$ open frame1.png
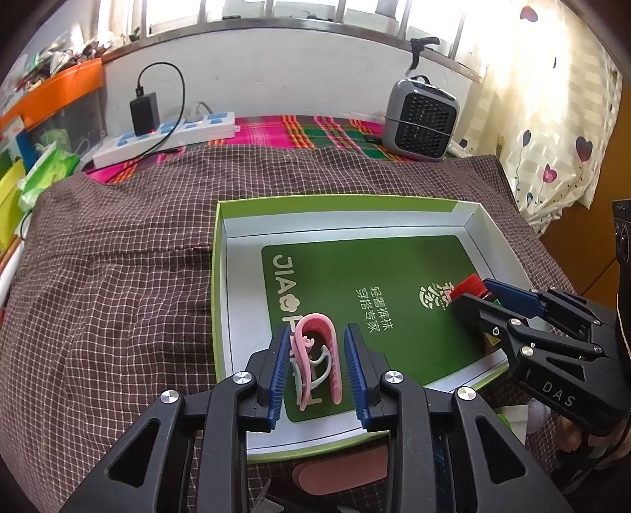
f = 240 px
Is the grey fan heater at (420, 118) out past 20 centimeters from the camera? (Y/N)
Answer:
Y.
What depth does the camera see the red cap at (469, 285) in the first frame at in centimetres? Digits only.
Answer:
15.1
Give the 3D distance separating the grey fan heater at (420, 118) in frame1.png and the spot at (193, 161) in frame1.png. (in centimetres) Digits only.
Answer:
31.8
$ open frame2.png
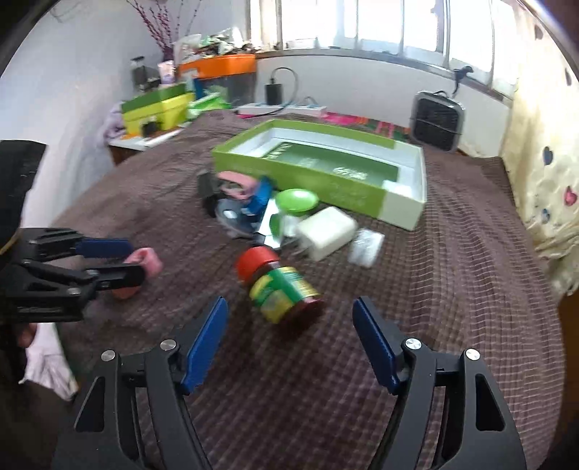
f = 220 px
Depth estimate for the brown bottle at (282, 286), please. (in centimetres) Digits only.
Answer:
11.4
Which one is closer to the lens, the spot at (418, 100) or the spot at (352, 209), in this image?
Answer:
spot at (352, 209)
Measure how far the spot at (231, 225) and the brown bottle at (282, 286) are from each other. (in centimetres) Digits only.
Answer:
7.6
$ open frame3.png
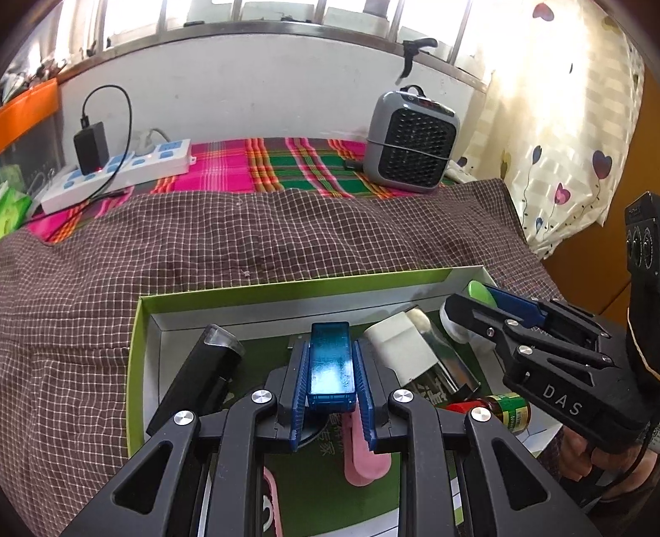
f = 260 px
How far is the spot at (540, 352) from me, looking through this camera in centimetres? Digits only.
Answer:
8.2
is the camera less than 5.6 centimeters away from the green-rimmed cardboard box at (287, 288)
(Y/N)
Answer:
N.
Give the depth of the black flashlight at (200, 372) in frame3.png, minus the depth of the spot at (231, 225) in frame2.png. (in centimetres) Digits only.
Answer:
-6.8
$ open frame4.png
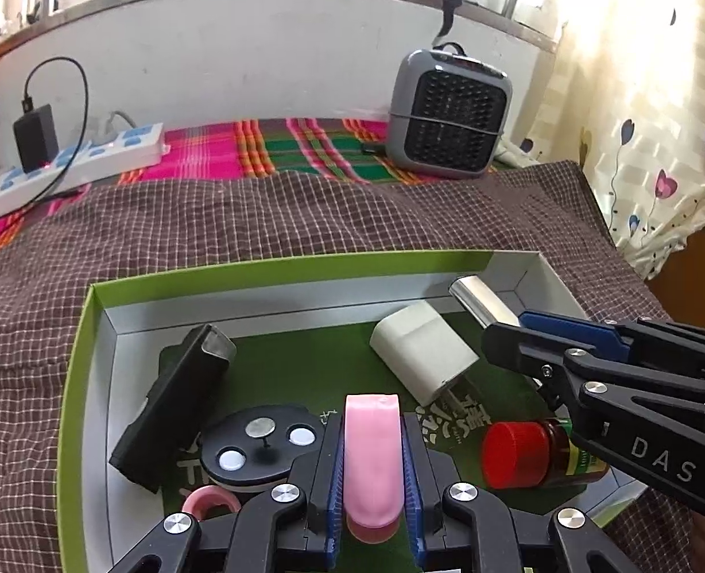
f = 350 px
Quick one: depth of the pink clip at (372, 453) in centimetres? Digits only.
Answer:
9.6
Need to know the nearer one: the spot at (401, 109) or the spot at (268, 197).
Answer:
spot at (268, 197)
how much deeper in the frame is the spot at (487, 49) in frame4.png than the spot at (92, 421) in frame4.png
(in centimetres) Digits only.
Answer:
32.5
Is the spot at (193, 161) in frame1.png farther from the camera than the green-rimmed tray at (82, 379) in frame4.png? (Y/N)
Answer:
Y.
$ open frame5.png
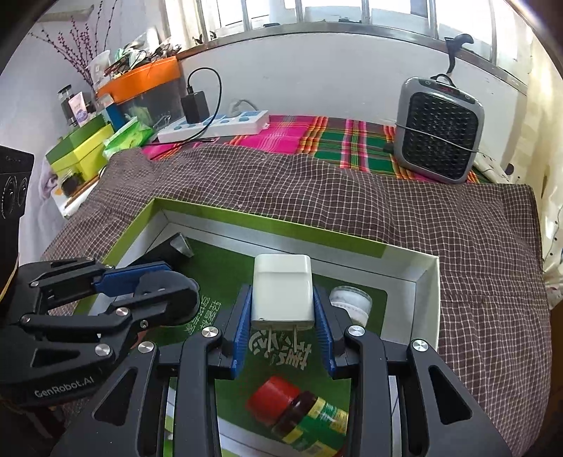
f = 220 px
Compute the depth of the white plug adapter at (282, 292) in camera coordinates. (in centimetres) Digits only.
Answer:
10.9
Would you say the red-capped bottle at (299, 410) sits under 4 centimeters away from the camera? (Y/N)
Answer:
N.
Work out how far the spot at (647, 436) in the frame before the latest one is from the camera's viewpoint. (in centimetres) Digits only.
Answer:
6.0
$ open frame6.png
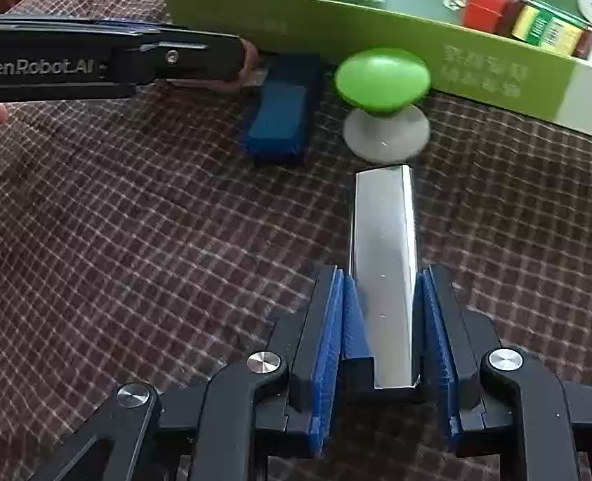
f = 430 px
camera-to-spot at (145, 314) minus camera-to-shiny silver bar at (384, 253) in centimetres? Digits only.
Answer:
2.4
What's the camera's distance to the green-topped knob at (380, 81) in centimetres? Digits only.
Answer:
13.8
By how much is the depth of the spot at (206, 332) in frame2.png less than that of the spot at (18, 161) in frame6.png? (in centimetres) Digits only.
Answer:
11.8
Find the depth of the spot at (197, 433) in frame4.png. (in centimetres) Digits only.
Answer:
11.4
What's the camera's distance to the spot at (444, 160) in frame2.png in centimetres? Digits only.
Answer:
29.9
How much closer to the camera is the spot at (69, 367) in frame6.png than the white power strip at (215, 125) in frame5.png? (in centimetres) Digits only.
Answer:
22.5
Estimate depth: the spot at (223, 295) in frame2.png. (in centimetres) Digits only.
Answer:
14.7
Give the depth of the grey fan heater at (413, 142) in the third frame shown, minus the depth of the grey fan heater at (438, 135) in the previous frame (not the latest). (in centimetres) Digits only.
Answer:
9.0
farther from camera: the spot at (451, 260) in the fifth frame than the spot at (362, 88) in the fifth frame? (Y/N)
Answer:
N.
